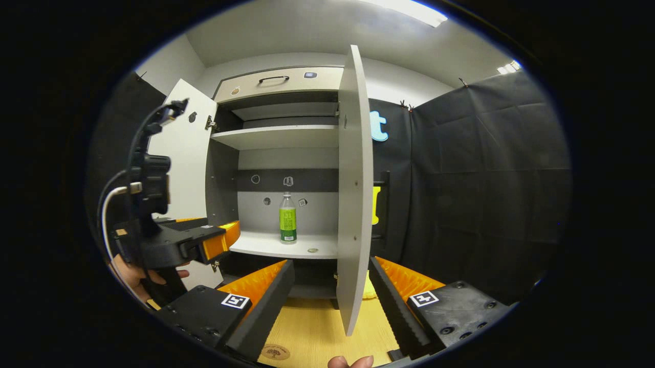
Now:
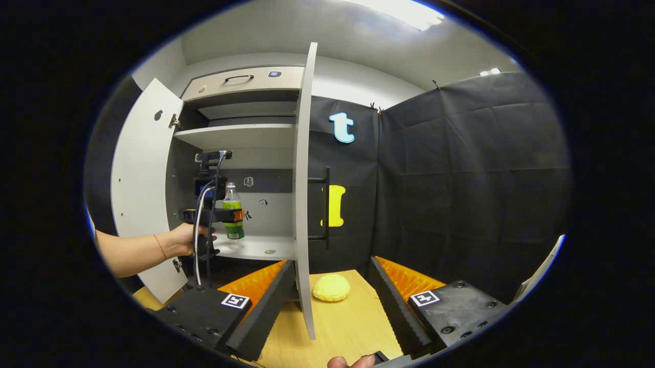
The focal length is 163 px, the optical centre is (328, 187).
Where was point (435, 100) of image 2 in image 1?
[464, 98]
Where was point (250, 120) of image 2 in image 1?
[287, 120]
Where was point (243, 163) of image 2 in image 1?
[282, 163]
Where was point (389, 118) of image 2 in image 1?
[420, 116]
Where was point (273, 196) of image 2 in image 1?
[313, 195]
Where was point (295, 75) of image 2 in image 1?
[331, 76]
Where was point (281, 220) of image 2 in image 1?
[321, 218]
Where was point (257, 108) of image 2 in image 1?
[294, 108]
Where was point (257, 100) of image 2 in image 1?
[295, 101]
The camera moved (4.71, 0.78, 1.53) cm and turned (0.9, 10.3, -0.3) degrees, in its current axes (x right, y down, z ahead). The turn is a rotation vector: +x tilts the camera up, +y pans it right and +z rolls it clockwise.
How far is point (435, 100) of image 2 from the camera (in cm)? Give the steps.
In image 1: (464, 98)
Lens distortion: too large to triangulate
Depth by eye ≈ 72.1 cm
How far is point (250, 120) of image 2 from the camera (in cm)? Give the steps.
In image 1: (287, 120)
Lens distortion: too large to triangulate
Depth by eye ≈ 67.1 cm
